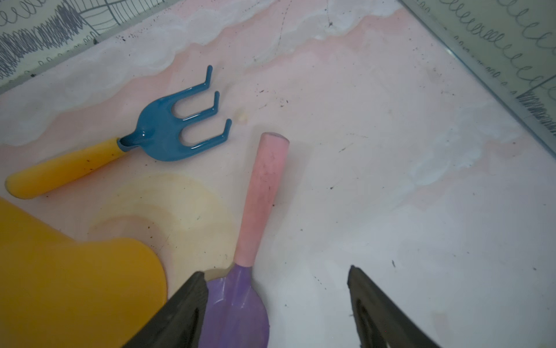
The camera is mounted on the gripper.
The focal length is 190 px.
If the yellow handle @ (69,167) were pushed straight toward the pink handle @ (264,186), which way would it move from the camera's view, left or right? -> right
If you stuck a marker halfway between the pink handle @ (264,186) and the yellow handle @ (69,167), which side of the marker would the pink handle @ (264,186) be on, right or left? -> right
